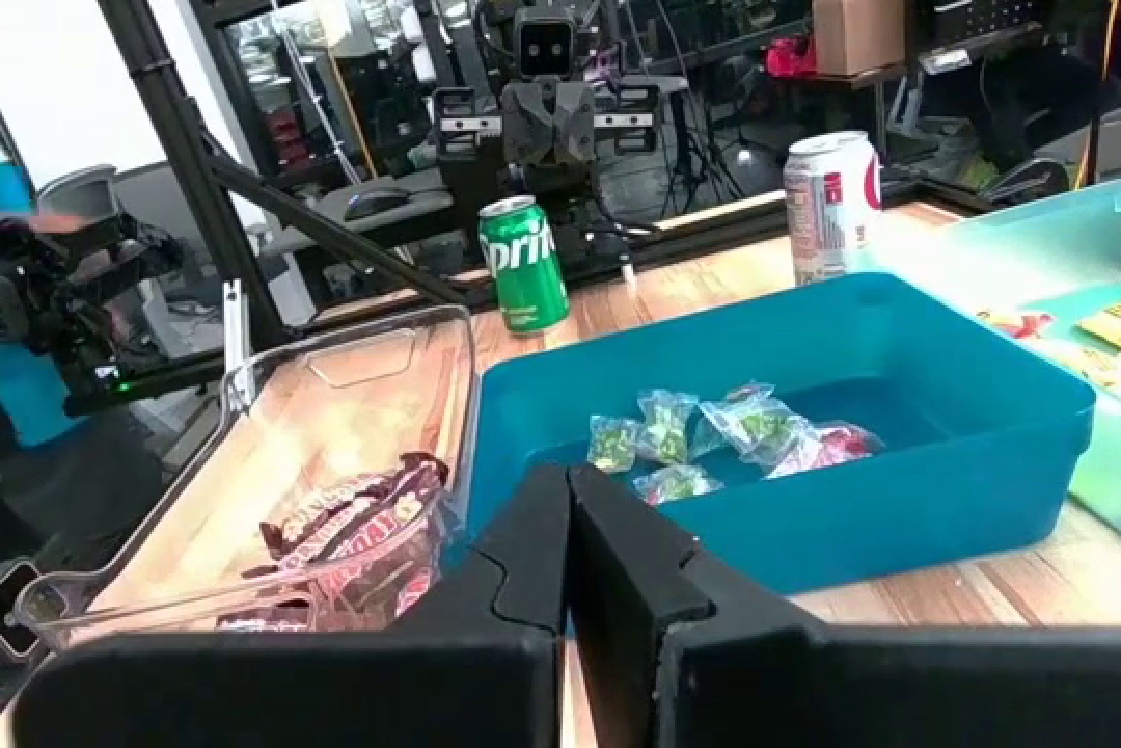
Determine the length of the green can at x=520, y=252. A rough figure will do. ~0.12 meters
Not the length, the width: how wide is the green can at x=520, y=252? A rough figure will do. ~0.06 meters
Please estimate how far the teal bin at x=875, y=360 lies from the green can at x=520, y=252. A rough figure will do. ~0.31 meters
Say which is more distant from the camera: the green can at x=520, y=252 or the teal bin at x=875, y=360. the green can
